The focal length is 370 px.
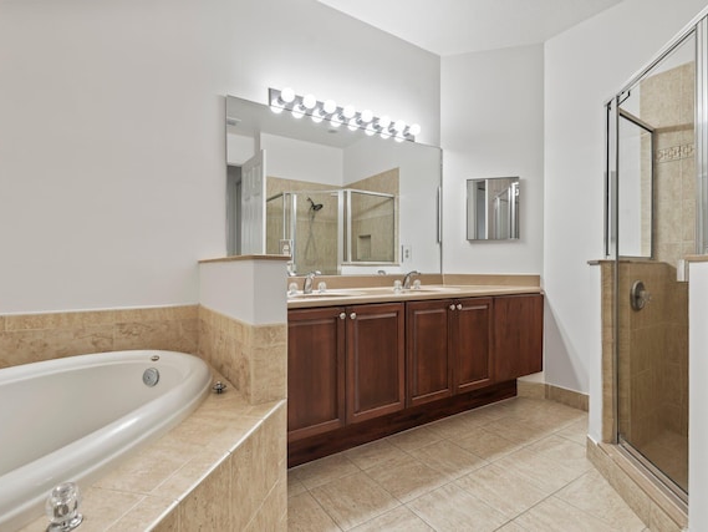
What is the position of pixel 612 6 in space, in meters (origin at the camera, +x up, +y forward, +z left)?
(1.63, 2.39, -1.62)

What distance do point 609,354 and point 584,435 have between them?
25.7 inches

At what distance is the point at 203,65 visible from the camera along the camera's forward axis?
1913 mm

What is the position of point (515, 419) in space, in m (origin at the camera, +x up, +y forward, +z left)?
(-0.96, 2.37, -1.02)

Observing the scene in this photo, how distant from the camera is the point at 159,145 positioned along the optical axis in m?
1.79

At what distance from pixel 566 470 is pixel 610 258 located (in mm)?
1028

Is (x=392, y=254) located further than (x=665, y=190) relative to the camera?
Yes

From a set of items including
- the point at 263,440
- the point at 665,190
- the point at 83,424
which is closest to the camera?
the point at 263,440

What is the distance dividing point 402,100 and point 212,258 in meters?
1.87

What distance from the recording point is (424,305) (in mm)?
2100

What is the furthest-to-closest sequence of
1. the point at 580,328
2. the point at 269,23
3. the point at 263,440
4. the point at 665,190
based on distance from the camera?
the point at 580,328 > the point at 269,23 > the point at 665,190 > the point at 263,440

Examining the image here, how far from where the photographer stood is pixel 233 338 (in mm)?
1438

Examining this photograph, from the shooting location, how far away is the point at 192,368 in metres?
1.41

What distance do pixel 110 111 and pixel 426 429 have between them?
2360 millimetres

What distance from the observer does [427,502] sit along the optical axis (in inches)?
60.0

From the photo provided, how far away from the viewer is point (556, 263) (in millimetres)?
2661

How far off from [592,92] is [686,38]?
1163mm

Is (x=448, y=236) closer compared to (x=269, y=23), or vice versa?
(x=269, y=23)

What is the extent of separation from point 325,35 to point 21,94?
1.67 metres

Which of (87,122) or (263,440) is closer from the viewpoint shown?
(263,440)

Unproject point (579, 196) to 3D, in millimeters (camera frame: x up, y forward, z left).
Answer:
(470, 2549, -1514)

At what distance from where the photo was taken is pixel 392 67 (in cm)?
271

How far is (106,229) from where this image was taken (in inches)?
66.0
